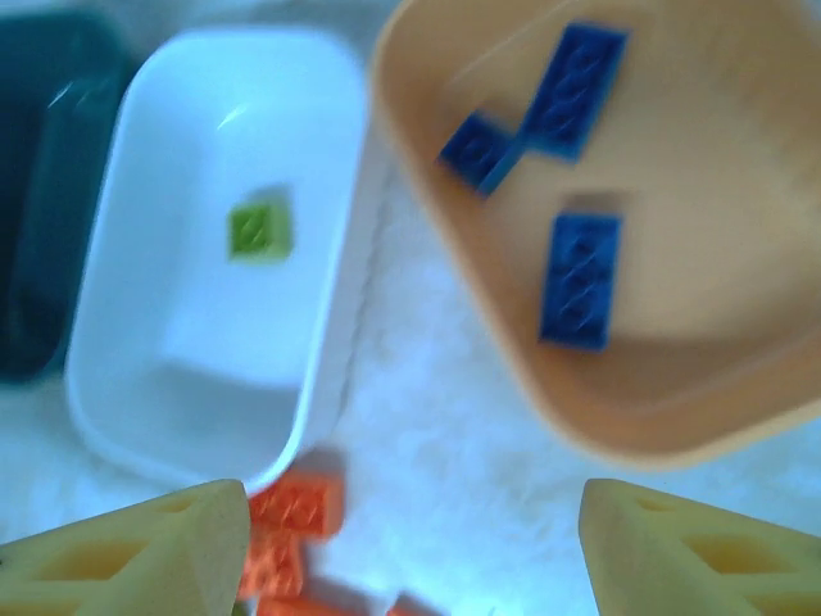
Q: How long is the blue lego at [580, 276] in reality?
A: 65 millimeters
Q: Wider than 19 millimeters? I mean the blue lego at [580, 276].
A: yes
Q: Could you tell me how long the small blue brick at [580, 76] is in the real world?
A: 65 millimeters
